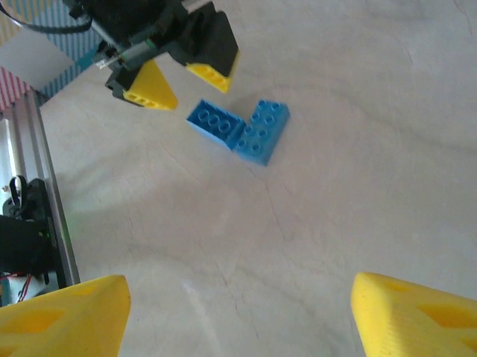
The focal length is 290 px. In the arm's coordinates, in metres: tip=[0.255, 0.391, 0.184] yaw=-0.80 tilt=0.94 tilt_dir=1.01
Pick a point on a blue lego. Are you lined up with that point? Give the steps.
Blue lego: pixel (257, 141)
Where the gripper would land, going straight down: (305, 305)
Offset right in the image: about -0.027 m
Offset up in the image: about 0.149 m
Image right, in the arm's axes = (cos(yaw), sin(yaw)) = (cos(-0.80), sin(-0.80)) = (0.697, -0.717)
Image up, in the arm's axes = (-sin(yaw), cos(yaw)) = (0.717, 0.697)
Move = offset right * image right + offset up * image up = -0.027 * (0.697, -0.717) + 0.149 * (0.717, 0.697) = (0.088, 0.123) m
Goal = tip + move = (0.255, 0.391) + (0.088, 0.123) = (0.343, 0.514) m
Distance to move = sqrt(0.088^2 + 0.123^2) = 0.151 m
Lined up (within 0.02 m)? 0.151 >= 0.02, so no
